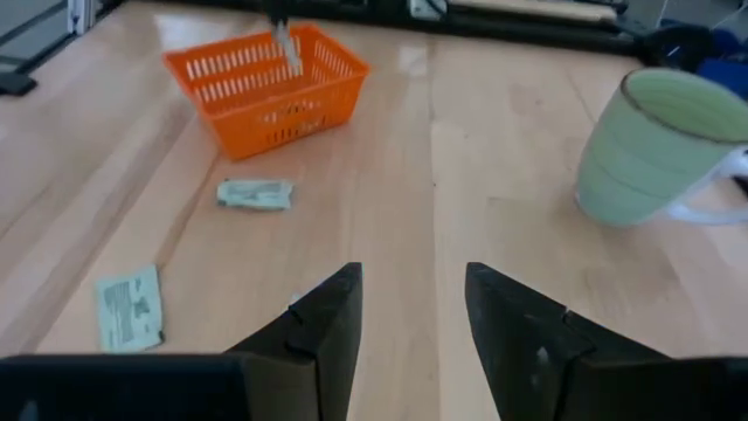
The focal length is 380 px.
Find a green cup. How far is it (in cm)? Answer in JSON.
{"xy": [669, 139], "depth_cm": 23.8}
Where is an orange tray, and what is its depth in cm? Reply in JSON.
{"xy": [265, 105], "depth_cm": 30.0}
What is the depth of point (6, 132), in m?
0.328
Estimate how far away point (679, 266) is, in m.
0.295
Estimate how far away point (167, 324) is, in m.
0.232
